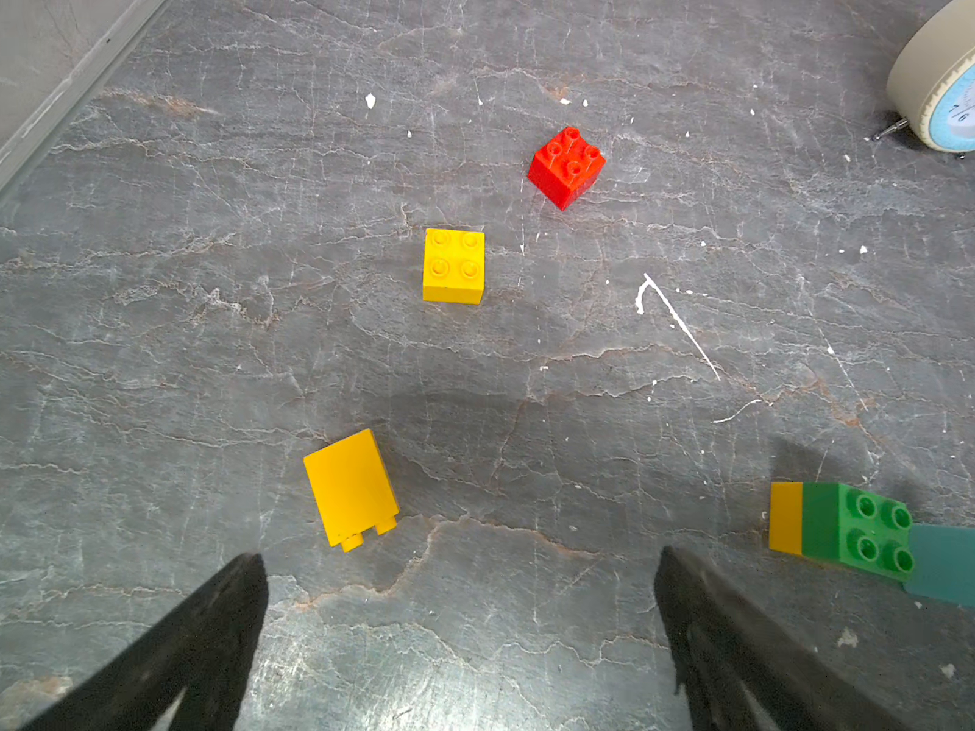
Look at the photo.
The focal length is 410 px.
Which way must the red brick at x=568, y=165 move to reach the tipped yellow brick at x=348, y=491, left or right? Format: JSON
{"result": "left"}

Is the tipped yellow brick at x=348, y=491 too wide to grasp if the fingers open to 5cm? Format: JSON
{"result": false}

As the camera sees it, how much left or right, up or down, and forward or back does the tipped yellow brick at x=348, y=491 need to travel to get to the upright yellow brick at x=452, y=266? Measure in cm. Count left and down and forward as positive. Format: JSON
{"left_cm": -4.5, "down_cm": -9.9, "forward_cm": 3.2}

